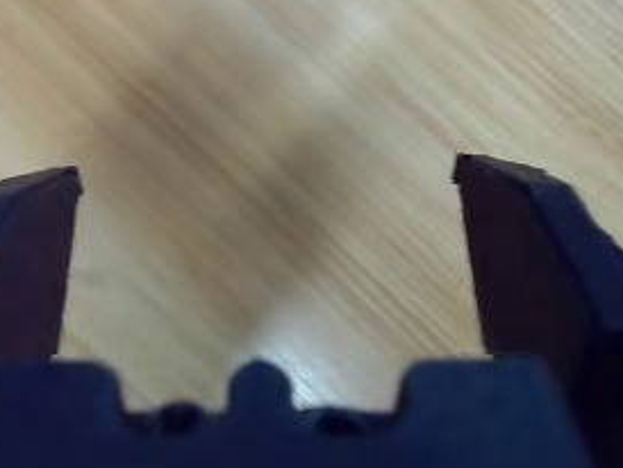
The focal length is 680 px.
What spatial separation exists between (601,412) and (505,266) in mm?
28

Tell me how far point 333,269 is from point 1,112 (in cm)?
12.6

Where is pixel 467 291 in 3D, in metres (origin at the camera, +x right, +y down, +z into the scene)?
(0.054, 0.020, 0.244)

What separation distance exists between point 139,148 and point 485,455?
19.4 cm

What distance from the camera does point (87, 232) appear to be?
224 millimetres

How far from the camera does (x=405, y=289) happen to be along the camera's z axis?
9.45 inches

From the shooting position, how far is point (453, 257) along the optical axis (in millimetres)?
243

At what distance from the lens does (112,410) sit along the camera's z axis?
56 millimetres

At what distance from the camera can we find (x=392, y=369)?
23.8 cm

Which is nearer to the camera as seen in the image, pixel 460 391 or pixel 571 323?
pixel 460 391

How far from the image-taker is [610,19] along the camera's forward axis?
0.846 feet

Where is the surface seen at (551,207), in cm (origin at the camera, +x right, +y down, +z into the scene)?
(3.4, -0.4, 9.9)

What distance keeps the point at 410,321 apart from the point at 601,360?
6.30 inches

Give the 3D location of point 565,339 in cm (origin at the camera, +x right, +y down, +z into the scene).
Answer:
(3.1, 1.3, 8.6)

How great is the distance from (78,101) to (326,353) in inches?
4.78

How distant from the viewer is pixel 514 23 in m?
0.25

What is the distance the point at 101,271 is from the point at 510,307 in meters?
0.16

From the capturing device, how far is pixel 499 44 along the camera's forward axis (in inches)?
9.86

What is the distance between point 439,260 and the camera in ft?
0.80

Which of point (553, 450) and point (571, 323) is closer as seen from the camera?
point (553, 450)
